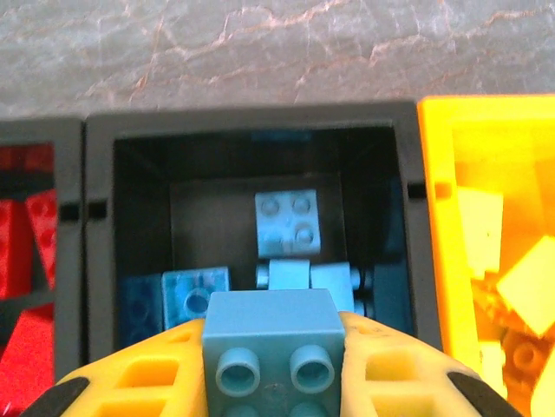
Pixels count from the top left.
Please report the distance between the lens and the blue lego seen at x=270, y=334.
A: 7.0 cm
B: 3.8 cm
A
What's farther from the viewpoint: pixel x=453, y=71 or pixel x=150, y=274?
A: pixel x=453, y=71
B: pixel x=150, y=274
A
Q: distance between pixel x=453, y=71 and the blue lego seen at x=270, y=334?
A: 21.4 cm
B: 14.4 cm
A
Pixel x=166, y=14 and pixel x=126, y=136: which one is nearer to the camera?
A: pixel x=166, y=14
B: pixel x=126, y=136
B
Could you work out the distance between pixel x=42, y=42 and pixel x=525, y=82?
A: 14.0 cm
B: 20.4 cm
C: 29.8 cm
D: 9.6 cm
C
